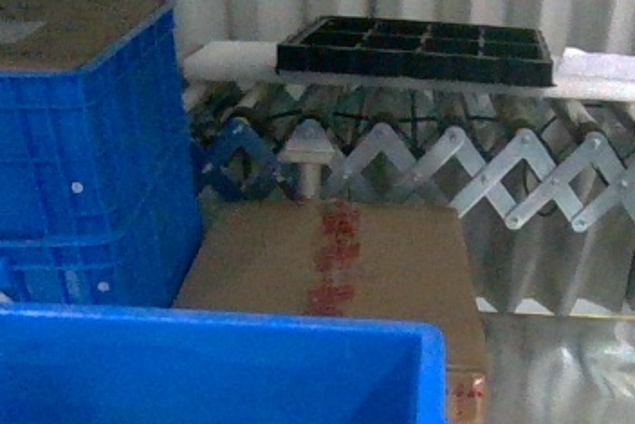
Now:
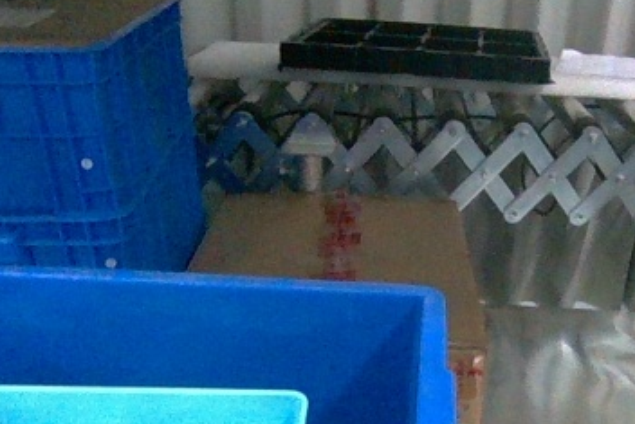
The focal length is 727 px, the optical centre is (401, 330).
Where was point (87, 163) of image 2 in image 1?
[77, 186]
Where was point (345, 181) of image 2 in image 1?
[343, 187]
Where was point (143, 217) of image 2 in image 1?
[137, 237]
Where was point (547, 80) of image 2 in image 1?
[549, 83]
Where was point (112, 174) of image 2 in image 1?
[103, 197]
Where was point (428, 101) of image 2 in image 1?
[428, 101]
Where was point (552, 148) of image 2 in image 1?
[554, 153]
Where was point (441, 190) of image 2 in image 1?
[441, 196]
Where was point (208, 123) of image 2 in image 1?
[203, 128]
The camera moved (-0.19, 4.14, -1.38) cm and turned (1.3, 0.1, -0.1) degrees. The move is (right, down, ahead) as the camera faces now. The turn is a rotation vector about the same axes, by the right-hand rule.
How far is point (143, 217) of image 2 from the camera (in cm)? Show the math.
In image 1: (137, 237)
Lens distortion: small
Without the rotation = (137, 237) rotated by (-1.3, -0.1, 0.1) degrees = (136, 253)
Disparity in y = 253 - 217 = 36 px
Pixels from centre = 253 - 330 = -77 px
Depth = (focal length * move down - pixels from centre * move ahead) / disparity = (727 * 4.14 - (-77) * (-1.38)) / 36 = (3009.78 - 106.26) / 36 = 2903.52 / 36 = 80.7 cm
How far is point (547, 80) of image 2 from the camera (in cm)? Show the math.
In image 1: (549, 83)
Lens distortion: small
Without the rotation = (549, 83) rotated by (-1.3, -0.1, 0.1) degrees = (547, 102)
Disparity in y = 102 - 80 = 22 px
Pixels from centre = 102 - 330 = -228 px
Depth = (focal length * move down - pixels from centre * move ahead) / disparity = (727 * 4.14 - (-228) * (-1.38)) / 22 = (3009.78 - 314.64) / 22 = 2695.14 / 22 = 122.5 cm
